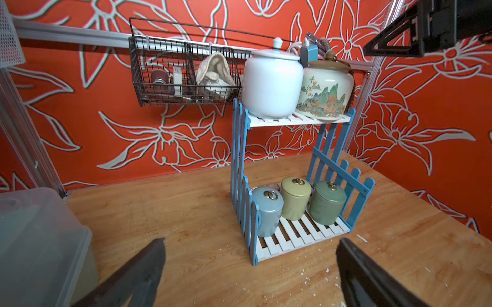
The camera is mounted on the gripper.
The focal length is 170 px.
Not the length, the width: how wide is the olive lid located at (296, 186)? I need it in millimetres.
Just about 48 mm.
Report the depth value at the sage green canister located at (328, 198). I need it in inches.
That's 17.2 in.
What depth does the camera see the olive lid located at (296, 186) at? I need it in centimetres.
Estimated at 45.1 cm.
